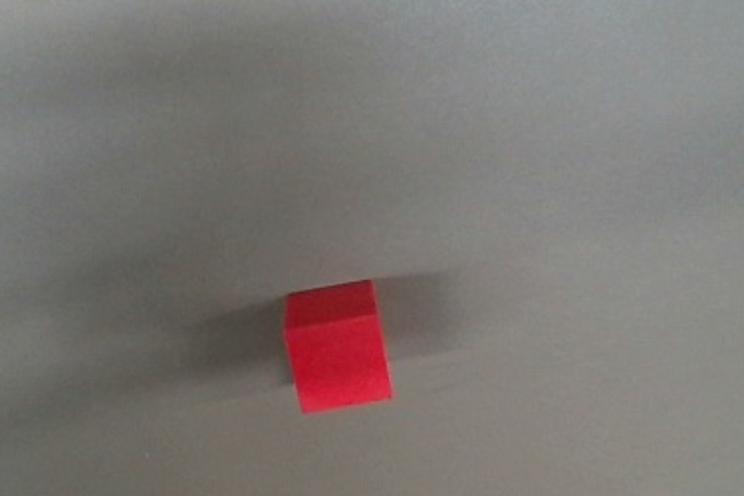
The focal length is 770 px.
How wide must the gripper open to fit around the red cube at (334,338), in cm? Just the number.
3.5
